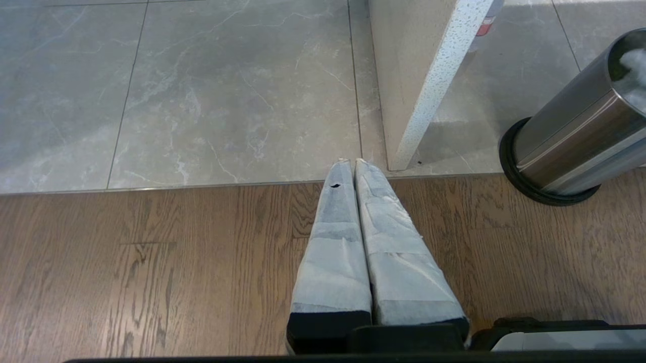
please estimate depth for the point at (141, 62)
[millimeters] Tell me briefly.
The depth is 955 millimeters.
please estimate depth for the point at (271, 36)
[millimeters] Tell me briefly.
The point at (271, 36) sits about 991 millimeters away.
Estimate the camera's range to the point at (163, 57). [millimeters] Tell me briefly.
960 millimeters.
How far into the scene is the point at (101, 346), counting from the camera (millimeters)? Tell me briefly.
The point at (101, 346) sits about 684 millimeters away.
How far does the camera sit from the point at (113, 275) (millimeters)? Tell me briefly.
Estimated at 734 millimeters.
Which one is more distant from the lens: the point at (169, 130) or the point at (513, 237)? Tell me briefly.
The point at (169, 130) is further.
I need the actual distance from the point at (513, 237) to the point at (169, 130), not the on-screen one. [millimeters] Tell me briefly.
Straight line: 893 millimeters.
